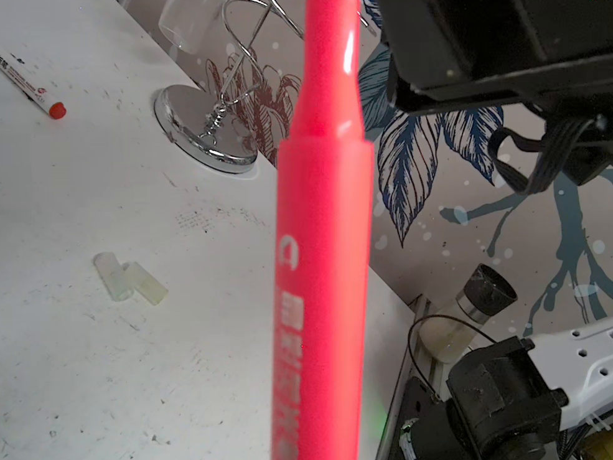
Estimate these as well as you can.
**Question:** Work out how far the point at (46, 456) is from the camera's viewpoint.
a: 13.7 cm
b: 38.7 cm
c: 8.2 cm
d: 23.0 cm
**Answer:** d

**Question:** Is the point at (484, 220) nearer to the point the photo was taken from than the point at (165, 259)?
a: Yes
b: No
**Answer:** b

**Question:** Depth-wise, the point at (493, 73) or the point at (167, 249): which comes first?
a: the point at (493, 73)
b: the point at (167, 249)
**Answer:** a

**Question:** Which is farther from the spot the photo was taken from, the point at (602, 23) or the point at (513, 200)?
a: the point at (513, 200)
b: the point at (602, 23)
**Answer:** a

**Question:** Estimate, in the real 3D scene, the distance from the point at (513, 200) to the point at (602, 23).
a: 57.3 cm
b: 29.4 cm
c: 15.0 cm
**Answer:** a

